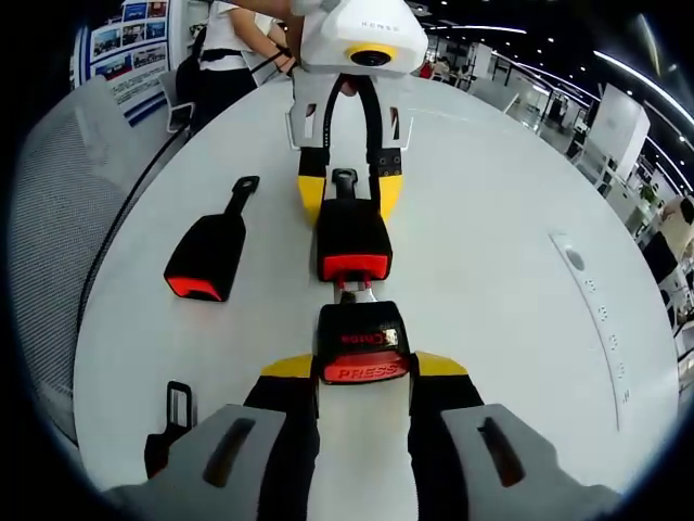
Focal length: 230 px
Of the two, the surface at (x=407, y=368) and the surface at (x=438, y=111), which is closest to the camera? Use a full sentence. The surface at (x=407, y=368) and the surface at (x=438, y=111) differ in depth, and the closer of them is the surface at (x=407, y=368).
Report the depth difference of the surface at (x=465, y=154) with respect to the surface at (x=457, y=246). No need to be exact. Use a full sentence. The depth of the surface at (x=465, y=154) minus the depth of the surface at (x=457, y=246) comes out to 13cm.
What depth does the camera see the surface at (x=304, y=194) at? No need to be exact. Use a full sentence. The distance from the camera to the surface at (x=304, y=194) comes out to 17cm.
